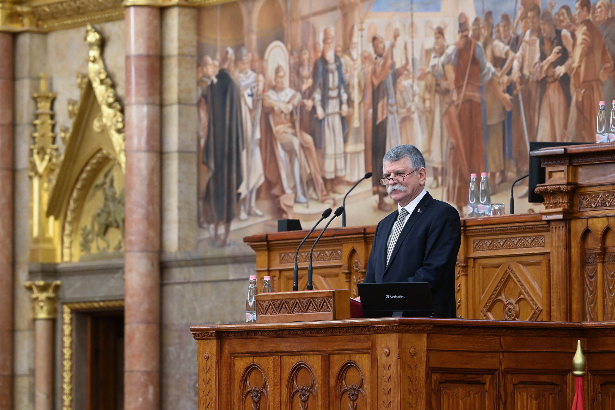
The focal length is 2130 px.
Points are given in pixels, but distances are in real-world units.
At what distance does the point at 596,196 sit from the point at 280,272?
5.60 meters

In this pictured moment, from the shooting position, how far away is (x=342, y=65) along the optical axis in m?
23.3

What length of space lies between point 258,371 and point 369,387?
1.27 m

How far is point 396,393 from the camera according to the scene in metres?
10.1

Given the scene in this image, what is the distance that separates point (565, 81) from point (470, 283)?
4.40m

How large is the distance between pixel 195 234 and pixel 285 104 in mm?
2009

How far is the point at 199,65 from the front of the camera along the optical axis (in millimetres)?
25331

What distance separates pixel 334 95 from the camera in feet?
76.8

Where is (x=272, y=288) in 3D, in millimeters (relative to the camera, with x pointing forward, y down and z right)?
(18215, 716, -303)

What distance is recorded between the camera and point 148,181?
80.9 feet

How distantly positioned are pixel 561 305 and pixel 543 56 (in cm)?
698

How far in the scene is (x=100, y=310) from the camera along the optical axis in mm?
27076

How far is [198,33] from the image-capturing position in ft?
83.3

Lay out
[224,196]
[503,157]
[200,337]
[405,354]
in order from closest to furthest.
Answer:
[405,354]
[200,337]
[503,157]
[224,196]

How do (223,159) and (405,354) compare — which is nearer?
(405,354)

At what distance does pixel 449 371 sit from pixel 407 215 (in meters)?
1.65

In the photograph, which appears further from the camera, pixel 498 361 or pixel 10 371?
pixel 10 371

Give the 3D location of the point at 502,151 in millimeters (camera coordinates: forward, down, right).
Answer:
(20870, -520, 1908)

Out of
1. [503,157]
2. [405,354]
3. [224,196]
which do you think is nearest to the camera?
[405,354]

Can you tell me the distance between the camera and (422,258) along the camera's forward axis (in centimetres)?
1167

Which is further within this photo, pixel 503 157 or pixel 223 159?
pixel 223 159

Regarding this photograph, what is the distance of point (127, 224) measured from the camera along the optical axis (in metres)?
24.7

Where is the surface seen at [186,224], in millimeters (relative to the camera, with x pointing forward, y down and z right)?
(24928, 233, -1417)
